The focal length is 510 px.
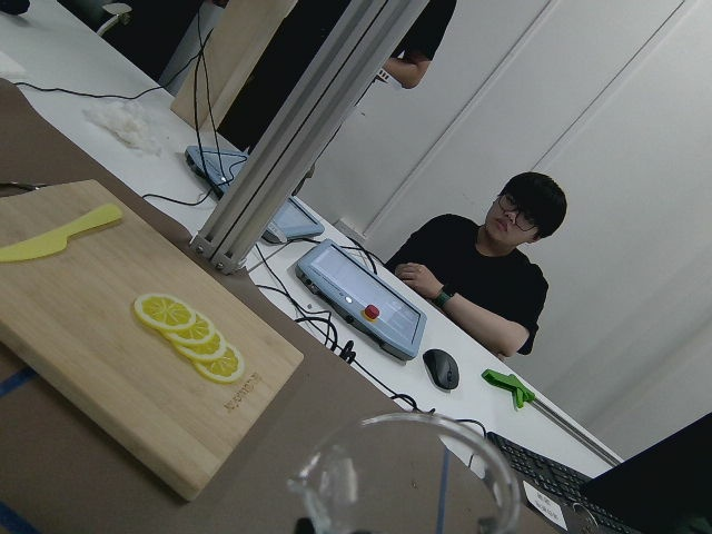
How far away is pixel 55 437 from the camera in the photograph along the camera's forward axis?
1.202 feet

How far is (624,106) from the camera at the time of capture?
2197 millimetres

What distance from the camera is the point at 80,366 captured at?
40.4 cm

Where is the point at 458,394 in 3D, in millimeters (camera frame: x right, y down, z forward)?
(209, 266, 1061)

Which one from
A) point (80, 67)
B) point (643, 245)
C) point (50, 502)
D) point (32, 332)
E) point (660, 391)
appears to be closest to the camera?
point (50, 502)

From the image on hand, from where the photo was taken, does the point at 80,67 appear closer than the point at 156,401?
No

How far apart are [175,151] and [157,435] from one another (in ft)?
2.704

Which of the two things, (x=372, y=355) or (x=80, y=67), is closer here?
(x=372, y=355)

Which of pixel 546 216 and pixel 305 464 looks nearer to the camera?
pixel 305 464

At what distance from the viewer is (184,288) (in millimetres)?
558

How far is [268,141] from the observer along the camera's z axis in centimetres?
58.9

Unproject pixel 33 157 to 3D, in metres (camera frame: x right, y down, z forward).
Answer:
(-0.377, -0.126, 0.599)

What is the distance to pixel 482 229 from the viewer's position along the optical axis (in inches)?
62.53

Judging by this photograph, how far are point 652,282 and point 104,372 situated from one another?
2.521 meters

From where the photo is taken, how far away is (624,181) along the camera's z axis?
2.284 metres

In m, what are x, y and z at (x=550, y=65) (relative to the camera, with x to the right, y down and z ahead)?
(0.829, -0.861, 2.210)

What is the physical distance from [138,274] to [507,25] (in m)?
2.148

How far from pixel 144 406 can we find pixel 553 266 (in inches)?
91.42

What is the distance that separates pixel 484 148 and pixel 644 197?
2.420 ft

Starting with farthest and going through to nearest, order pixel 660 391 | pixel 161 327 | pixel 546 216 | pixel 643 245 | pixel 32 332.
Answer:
pixel 643 245 > pixel 660 391 > pixel 546 216 > pixel 161 327 > pixel 32 332

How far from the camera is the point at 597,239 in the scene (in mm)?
2378

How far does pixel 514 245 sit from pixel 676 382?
45.09 inches

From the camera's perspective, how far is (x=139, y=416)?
15.85 inches
